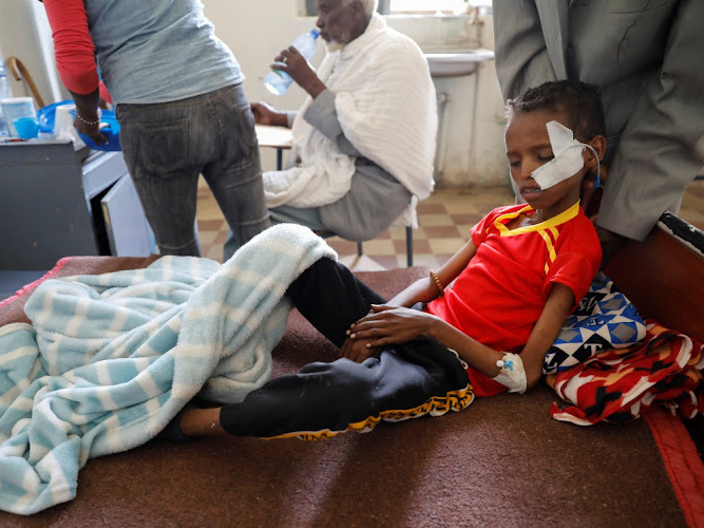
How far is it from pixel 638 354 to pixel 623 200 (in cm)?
29

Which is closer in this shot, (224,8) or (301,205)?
(301,205)

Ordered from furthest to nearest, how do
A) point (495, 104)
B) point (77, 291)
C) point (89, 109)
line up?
point (495, 104) > point (89, 109) > point (77, 291)

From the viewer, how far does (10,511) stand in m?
0.74

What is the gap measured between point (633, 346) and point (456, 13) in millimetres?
2882

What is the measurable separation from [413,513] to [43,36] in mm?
2705

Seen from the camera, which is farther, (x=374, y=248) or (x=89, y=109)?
(x=374, y=248)

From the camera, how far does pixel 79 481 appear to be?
0.81 m

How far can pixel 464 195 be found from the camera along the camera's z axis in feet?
11.3

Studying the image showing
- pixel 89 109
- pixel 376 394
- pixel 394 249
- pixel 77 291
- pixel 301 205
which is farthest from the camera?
pixel 394 249

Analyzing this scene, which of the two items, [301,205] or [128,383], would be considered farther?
[301,205]

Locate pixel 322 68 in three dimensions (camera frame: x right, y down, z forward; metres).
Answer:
(-0.11, -0.73, 1.88)

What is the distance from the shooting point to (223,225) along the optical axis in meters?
3.03

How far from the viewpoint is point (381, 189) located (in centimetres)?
170

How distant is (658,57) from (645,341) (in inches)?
21.2

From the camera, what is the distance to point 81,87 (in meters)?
1.21

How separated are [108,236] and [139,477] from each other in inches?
49.1

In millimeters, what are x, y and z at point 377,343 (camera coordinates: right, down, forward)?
(47, 148, 941)

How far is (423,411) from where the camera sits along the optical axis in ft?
2.99

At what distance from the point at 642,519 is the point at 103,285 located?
1150 millimetres

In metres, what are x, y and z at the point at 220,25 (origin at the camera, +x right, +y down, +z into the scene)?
(-0.80, -1.44, 3.04)

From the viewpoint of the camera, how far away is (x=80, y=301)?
3.35 ft

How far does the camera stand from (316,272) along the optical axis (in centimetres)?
102
